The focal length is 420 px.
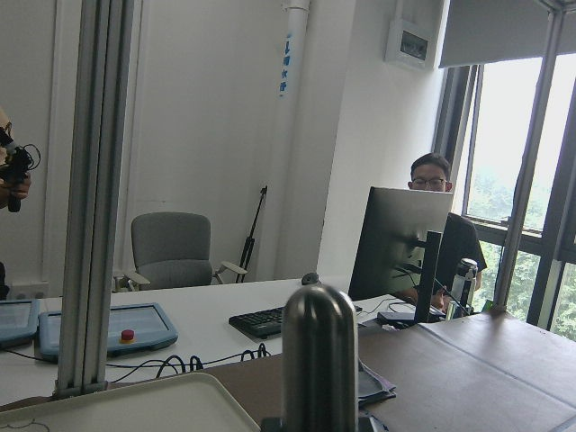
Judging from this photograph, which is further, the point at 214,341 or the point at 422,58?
the point at 422,58

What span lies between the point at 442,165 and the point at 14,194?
1.759m

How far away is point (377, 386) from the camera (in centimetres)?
76.0

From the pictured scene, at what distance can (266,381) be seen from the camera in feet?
2.458

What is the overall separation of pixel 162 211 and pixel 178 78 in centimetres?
81.2

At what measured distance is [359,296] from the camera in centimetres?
114.8

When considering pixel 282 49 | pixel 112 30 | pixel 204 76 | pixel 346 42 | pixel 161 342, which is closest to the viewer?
pixel 112 30

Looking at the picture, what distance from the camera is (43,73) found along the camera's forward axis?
217.3cm

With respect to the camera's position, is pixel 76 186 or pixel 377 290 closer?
pixel 76 186

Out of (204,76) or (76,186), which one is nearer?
(76,186)

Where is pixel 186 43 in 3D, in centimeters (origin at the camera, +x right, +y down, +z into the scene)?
(-61.2, -105.2, 251.9)

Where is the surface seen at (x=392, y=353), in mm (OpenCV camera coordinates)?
(232, 300, 931)

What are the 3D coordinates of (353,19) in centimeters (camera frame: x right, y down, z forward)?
(36.3, -111.7, 234.7)

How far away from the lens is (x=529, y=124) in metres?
1.267

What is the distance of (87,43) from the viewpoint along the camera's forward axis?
1.814 ft

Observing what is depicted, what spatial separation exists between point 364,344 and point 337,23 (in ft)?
6.715

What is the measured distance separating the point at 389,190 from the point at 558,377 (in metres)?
0.579

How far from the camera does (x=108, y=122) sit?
22.64 inches

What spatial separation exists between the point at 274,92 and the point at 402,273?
77.65 inches

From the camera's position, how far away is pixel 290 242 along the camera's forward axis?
2698mm

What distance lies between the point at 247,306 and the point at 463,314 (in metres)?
0.705

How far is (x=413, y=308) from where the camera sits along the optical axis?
1.557m

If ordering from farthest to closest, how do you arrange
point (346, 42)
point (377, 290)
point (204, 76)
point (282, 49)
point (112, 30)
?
1. point (282, 49)
2. point (204, 76)
3. point (346, 42)
4. point (377, 290)
5. point (112, 30)
